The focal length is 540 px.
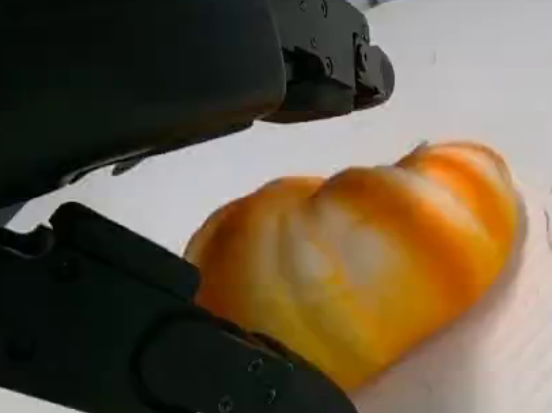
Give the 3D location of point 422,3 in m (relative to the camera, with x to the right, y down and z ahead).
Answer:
(0.110, -0.153, 0.407)

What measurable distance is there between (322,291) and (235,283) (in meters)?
0.021

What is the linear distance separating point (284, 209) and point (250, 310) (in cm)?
2.8

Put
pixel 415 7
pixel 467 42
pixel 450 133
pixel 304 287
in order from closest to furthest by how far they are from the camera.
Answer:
1. pixel 304 287
2. pixel 450 133
3. pixel 467 42
4. pixel 415 7

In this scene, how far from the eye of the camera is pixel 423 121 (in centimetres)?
26.1

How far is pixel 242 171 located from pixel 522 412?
0.256 meters

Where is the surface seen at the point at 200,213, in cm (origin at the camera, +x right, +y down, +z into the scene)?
(-4.7, 0.5, 33.3)

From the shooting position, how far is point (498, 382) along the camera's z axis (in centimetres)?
12.8

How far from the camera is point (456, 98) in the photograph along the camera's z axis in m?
0.258

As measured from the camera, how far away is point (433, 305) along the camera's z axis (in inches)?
5.28

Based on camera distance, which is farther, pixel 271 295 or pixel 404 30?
pixel 404 30

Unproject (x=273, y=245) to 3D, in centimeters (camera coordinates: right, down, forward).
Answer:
(-0.1, 1.0, 13.1)

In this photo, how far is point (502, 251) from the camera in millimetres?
145

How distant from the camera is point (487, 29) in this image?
0.991 feet

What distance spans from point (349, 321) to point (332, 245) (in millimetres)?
19

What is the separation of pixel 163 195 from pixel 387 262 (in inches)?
11.64

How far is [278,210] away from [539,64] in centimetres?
16.7

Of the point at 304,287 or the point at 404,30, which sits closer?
the point at 304,287

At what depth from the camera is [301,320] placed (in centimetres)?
12.6

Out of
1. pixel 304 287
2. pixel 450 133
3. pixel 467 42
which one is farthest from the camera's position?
pixel 467 42

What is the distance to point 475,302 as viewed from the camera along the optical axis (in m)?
0.153

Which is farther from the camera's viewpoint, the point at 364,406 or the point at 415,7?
the point at 415,7

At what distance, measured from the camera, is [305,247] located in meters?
0.130
